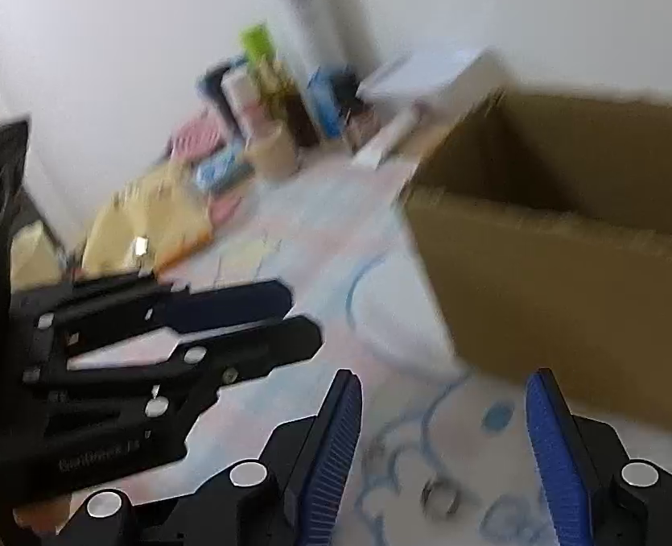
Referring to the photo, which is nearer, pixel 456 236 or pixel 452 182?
pixel 456 236

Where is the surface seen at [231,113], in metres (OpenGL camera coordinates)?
(-0.132, 0.187, -0.568)

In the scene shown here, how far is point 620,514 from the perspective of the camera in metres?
0.064

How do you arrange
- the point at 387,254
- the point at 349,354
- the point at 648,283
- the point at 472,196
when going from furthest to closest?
the point at 387,254
the point at 349,354
the point at 472,196
the point at 648,283

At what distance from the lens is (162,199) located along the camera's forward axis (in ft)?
1.460

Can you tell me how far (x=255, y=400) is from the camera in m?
0.303

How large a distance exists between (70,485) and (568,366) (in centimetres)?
19.6

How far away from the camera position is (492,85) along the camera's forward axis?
435 mm

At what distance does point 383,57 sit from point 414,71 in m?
0.089

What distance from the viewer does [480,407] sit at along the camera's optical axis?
239 millimetres

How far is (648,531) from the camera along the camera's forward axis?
0.182 feet

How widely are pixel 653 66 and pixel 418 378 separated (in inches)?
12.21

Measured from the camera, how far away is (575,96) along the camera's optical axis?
7.89 inches

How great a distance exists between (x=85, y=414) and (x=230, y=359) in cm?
5.5

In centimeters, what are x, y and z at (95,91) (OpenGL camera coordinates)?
(-61.6, 42.9, -106.4)

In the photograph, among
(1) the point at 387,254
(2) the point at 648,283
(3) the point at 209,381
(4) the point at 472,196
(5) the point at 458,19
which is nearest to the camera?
(2) the point at 648,283

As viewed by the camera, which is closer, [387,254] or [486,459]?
[486,459]

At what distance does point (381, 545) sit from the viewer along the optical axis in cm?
20.6

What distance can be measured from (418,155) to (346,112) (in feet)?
0.289

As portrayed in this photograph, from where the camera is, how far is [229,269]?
1.389ft

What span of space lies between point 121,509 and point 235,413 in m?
0.235

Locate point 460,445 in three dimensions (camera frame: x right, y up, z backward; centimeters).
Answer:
(5.9, -8.6, -22.8)
